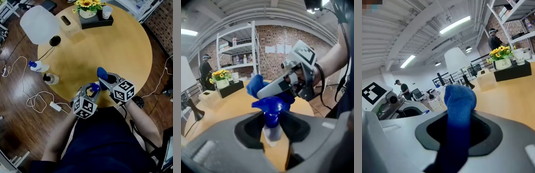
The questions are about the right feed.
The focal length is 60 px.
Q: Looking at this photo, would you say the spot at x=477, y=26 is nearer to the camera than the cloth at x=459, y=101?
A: No
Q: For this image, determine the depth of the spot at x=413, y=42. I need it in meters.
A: 2.323 m
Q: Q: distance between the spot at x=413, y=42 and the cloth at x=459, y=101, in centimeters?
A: 341.6 cm
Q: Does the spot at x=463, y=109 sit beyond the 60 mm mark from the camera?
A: Yes
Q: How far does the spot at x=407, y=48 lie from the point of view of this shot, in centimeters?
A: 246.1 cm
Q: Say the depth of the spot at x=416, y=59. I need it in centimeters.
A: 392.9 cm
